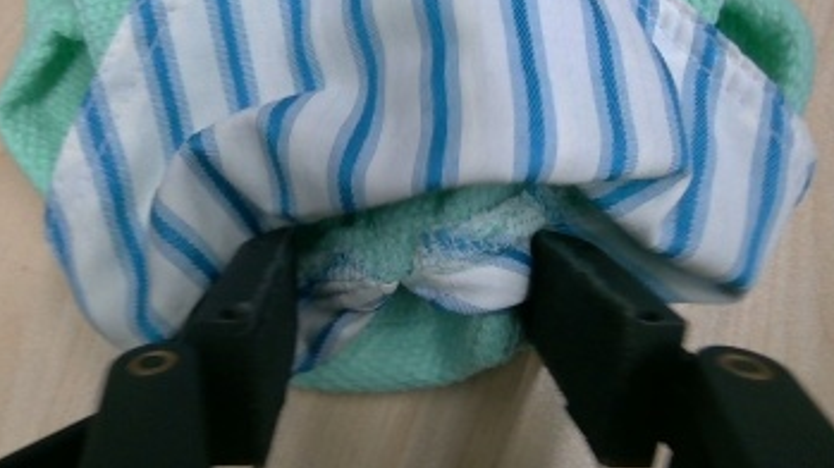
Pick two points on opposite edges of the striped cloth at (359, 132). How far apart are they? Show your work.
Actual span ≈ 11.7 cm
Opposite edges: (60, 156), (782, 99)
Span in the image = √((782 - 60)² + (156 - 99)²) = 724 px
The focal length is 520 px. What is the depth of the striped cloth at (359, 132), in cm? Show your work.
Depth = focal length × actual span / span in the image = 520 × 11.7 / 724 = 8.4 cm
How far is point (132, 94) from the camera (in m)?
0.086
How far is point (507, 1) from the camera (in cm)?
7.5
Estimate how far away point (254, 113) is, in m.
0.081
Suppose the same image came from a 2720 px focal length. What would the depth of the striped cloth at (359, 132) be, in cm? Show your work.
Depth = focal length × actual span / span in the image = 2720 × 11.7 / 724 = 44.0 cm
